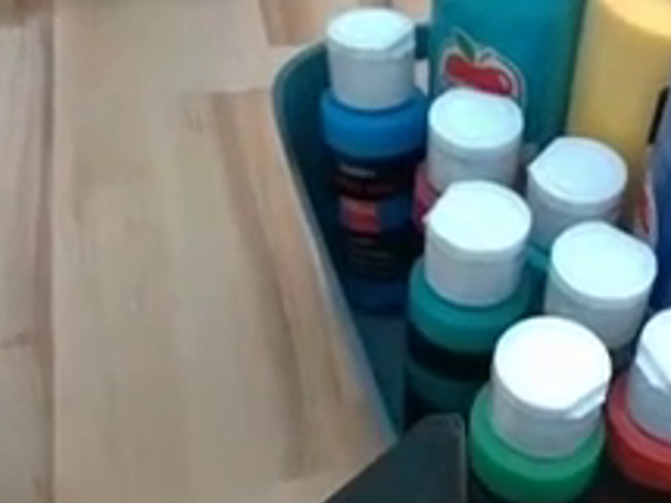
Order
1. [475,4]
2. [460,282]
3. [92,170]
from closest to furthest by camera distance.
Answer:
[460,282] → [475,4] → [92,170]

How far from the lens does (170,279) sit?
0.39 m

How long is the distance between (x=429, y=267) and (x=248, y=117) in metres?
0.20

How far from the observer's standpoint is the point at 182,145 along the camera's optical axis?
43.9 centimetres

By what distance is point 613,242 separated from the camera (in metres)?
0.25

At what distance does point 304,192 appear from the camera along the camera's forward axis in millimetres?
337

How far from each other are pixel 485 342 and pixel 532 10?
92 mm

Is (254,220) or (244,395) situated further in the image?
(254,220)

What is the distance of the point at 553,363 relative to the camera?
0.738 ft

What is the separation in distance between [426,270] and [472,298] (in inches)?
0.68

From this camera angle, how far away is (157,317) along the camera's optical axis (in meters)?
0.37

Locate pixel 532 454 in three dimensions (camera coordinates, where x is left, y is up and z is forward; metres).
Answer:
(-0.046, -0.048, 0.232)

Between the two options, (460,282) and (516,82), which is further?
(516,82)

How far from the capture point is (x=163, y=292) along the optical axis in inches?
15.06

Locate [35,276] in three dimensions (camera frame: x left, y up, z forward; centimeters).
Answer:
(10.5, -1.0, 38.9)

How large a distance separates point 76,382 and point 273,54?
193 millimetres

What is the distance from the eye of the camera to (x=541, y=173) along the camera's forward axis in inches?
10.64

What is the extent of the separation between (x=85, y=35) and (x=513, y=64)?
0.26 metres

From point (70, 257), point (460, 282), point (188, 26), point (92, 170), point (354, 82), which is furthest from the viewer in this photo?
point (188, 26)

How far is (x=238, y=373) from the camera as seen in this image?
1.163 ft

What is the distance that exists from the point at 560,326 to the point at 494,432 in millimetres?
31

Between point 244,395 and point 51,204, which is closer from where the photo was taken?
point 244,395

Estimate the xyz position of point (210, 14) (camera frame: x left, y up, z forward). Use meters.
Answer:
(0.055, 0.110, 0.504)
